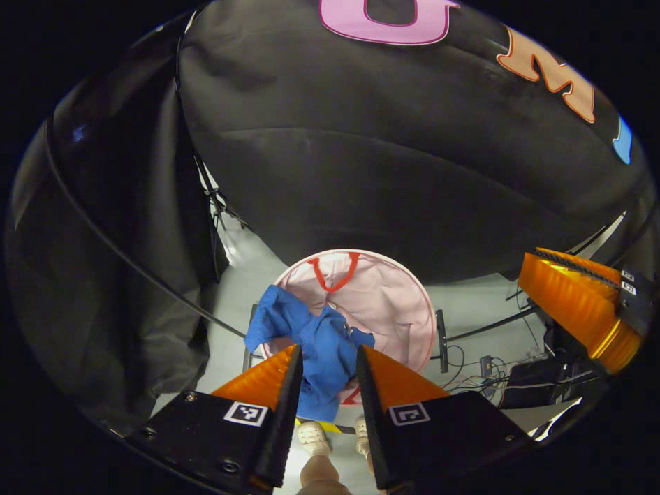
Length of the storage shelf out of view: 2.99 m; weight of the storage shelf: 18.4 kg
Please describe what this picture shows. A wide-angle view past a gripper with orange fingers shows a blue cloth draped in and over a pink fabric basket, with black sheeting behind it and a person's feet at the bottom.
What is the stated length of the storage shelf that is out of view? The stated length of the storage shelf is 2.99 m.
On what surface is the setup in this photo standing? It is standing on a pale floor.
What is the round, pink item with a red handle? A fabric basket or hamper
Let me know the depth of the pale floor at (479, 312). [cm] Around 69.9 cm
